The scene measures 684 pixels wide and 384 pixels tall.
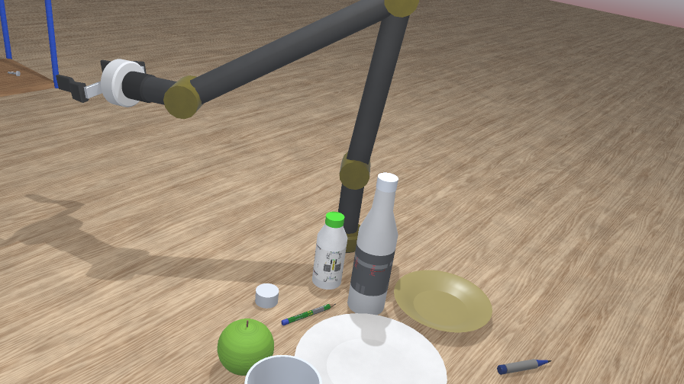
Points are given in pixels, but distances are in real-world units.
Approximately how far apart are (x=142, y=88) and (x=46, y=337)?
390mm

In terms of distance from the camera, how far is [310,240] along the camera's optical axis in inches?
42.91

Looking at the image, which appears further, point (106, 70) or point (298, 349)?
point (106, 70)

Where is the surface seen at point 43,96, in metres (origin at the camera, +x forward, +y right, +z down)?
(1.569, -0.806, -0.259)

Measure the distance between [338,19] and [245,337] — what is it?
1.571ft

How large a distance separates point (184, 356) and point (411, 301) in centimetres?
36.8

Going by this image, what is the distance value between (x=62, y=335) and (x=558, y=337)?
0.74 m

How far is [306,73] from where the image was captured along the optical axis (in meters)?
2.06

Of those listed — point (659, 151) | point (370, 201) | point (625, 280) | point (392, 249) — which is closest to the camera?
point (392, 249)

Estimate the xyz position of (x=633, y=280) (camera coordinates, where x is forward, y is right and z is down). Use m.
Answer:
(1.102, 0.555, 0.169)

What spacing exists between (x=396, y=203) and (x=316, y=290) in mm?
373

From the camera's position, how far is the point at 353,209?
3.406 ft

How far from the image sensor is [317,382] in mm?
684

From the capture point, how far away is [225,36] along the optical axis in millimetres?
2400

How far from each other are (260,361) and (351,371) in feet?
0.52

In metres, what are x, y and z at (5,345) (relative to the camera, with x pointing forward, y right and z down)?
(0.770, -0.447, 0.204)

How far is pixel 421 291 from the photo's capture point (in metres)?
0.98

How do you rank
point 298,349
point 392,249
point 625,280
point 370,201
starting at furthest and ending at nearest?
point 370,201 → point 625,280 → point 392,249 → point 298,349

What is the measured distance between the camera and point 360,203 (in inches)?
41.01

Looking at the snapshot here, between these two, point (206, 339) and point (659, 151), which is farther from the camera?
point (659, 151)

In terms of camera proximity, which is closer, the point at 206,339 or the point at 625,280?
the point at 206,339

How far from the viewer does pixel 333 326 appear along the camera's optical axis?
86.5 centimetres

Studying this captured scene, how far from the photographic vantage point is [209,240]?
3.442 ft
